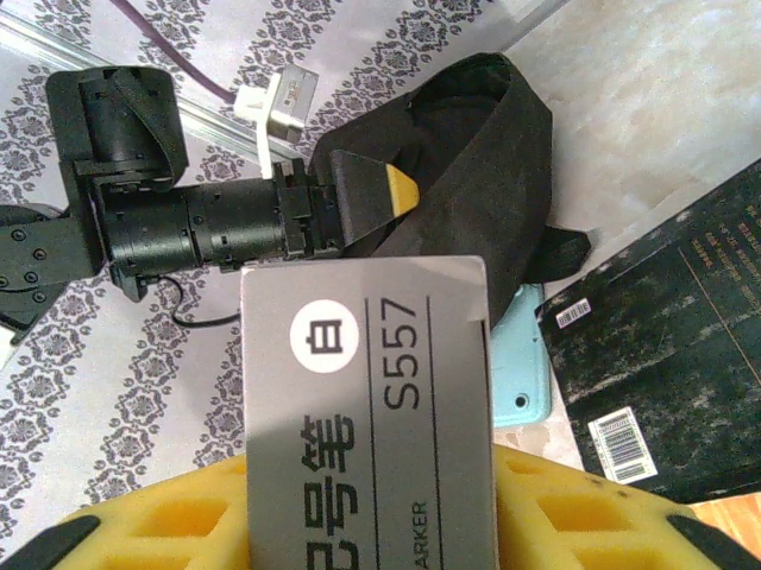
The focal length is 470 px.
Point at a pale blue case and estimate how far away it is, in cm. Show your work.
Position in the image: (519, 353)
Edge pixels: (518, 290), (522, 423)
Size in pixels = √((522 − 518)² + (423 − 290)²) = 133 px
Actual size ≈ 10.3 cm
Depth = focal length × actual size ÷ size in pixels = 470 × 10.3 ÷ 133 = 36.4 cm
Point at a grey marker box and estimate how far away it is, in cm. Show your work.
Position in the image: (369, 410)
Edge pixels: (246, 420), (489, 411)
Size in pixels = √((489 − 246)² + (420 − 411)²) = 243 px
Actual size ≈ 3.4 cm
Depth = focal length × actual size ÷ size in pixels = 470 × 3.4 ÷ 243 = 6.6 cm
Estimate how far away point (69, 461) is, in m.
0.648
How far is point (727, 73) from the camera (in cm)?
29.7
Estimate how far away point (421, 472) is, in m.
0.064
